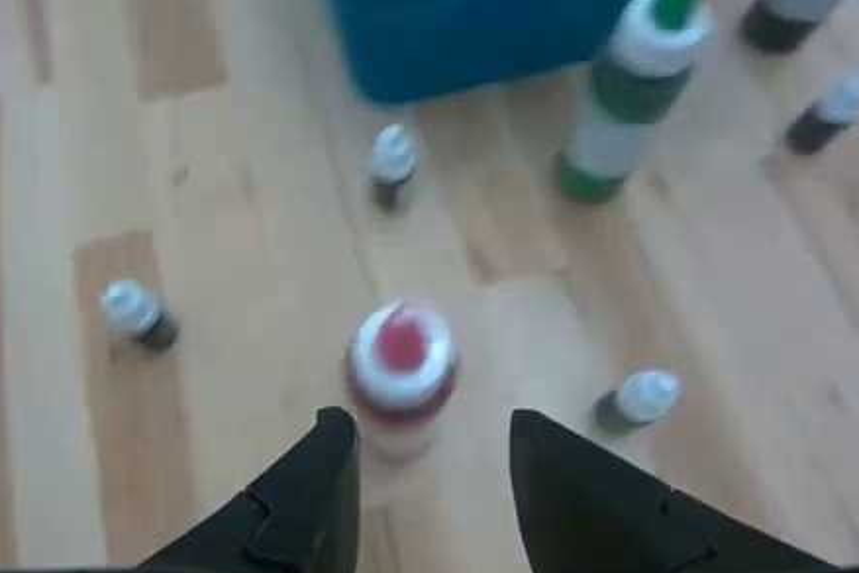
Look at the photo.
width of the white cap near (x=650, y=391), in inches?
0.9

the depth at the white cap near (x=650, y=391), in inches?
8.9

